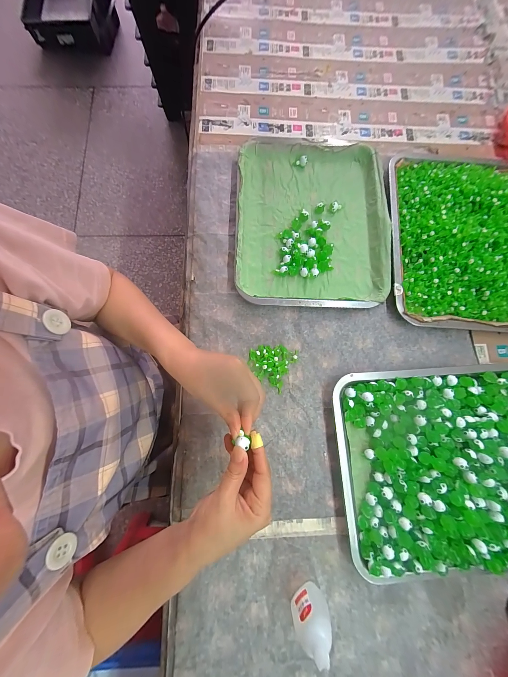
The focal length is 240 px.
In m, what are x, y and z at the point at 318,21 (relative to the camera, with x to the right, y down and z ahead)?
(0.134, -0.655, 0.496)

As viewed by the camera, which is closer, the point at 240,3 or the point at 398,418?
the point at 398,418

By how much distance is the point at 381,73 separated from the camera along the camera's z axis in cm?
47.0

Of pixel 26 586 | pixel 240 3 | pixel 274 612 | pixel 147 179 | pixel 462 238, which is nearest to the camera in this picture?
pixel 26 586

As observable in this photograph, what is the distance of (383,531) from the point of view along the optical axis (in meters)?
0.312

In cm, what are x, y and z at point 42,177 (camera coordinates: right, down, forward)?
(-109.6, -83.5, 124.5)

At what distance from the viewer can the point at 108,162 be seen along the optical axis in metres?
1.286

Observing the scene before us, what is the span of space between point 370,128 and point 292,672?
2.739 ft

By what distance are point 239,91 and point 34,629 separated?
2.518 ft

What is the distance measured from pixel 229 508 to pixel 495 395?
0.393 meters

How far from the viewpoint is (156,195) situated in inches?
48.97

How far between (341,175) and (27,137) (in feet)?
5.975

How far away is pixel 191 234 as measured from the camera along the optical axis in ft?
1.328

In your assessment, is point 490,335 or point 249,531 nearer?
point 249,531

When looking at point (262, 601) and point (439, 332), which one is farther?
point (439, 332)

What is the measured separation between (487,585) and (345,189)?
61.4 centimetres

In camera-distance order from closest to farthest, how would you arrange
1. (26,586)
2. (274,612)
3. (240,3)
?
(26,586)
(274,612)
(240,3)

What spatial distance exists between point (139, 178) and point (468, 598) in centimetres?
175.5

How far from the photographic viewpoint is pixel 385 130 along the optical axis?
448mm

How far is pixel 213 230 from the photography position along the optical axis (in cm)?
40.0

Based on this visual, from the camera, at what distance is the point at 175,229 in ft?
3.955

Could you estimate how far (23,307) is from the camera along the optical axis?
19.4 centimetres

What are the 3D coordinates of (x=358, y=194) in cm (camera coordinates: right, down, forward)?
(18.1, -25.0, 41.5)
